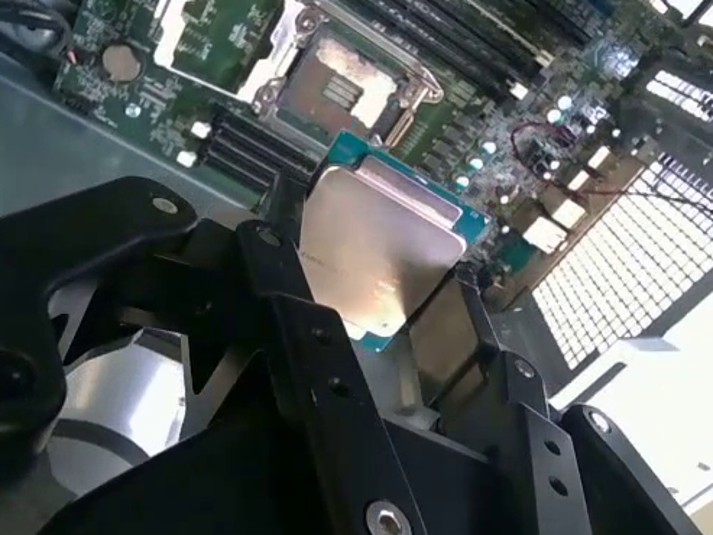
Operator: Is point x=314, y=379 or is the cpu located at x=369, y=246 the farther one from the camera?
Robot: Depth comparison of point x=314, y=379 and the cpu located at x=369, y=246: the farther is the cpu located at x=369, y=246.
Operator: Answer this for the image: point x=537, y=456 closer to the camera than point x=39, y=133? (yes/no)
Robot: yes
Operator: Depth of point x=599, y=242 from the viewer?
Robot: As far as I can tell, point x=599, y=242 is 32.6 cm from the camera.
Operator: Looking at this photo, what's the depth of point x=388, y=499?
Robot: The camera sees point x=388, y=499 at a depth of 6.5 cm.
Operator: I'd like the distance from the camera to point x=693, y=495.
Robot: From the lens, point x=693, y=495 is about 58.0 cm away.
Operator: Check whether the distance from the camera to point x=506, y=297 is below 76 cm. (yes/no)
Robot: yes
Operator: What's the straight distance from point x=537, y=456 over to the cpu located at x=369, y=246?
Robot: Straight-line distance, point x=537, y=456 to the cpu located at x=369, y=246: 7.1 cm.
